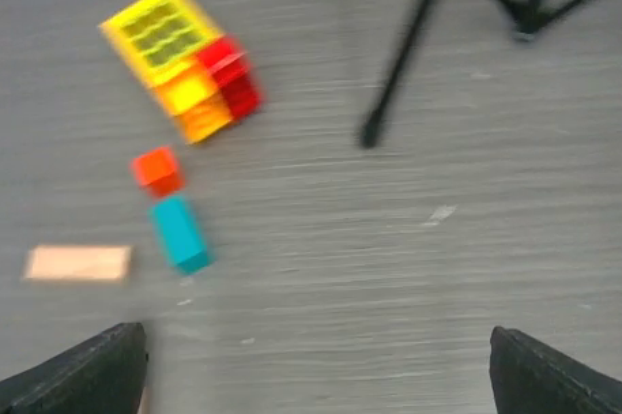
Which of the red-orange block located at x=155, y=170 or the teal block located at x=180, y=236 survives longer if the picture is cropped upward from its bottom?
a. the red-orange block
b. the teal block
a
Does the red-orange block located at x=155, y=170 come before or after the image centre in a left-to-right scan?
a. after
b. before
b
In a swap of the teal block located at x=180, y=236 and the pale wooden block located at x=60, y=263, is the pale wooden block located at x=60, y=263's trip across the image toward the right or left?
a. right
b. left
a
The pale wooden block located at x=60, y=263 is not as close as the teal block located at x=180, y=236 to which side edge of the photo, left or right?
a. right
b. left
a
